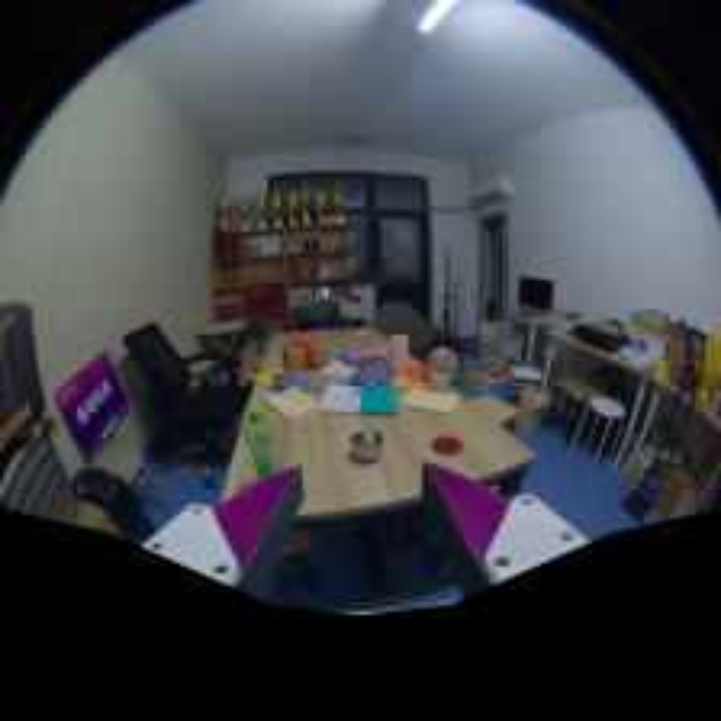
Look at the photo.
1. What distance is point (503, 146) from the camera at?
2.46 m
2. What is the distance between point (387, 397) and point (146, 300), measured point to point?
1.86 m
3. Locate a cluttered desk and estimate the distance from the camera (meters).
(387, 445), 0.76 m
